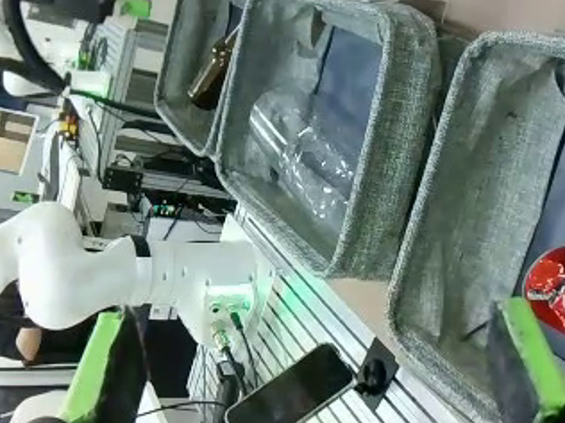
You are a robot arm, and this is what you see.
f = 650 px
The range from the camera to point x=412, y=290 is 45.1cm.
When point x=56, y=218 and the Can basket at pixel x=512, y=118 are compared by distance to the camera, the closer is the Can basket at pixel x=512, y=118.
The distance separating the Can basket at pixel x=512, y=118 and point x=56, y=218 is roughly 73.0cm.
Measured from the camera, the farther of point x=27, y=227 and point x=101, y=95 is point x=101, y=95.
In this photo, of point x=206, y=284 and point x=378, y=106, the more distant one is point x=206, y=284.
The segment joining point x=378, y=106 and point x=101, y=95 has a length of 207.7cm.
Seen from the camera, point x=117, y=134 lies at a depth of 240.8cm.
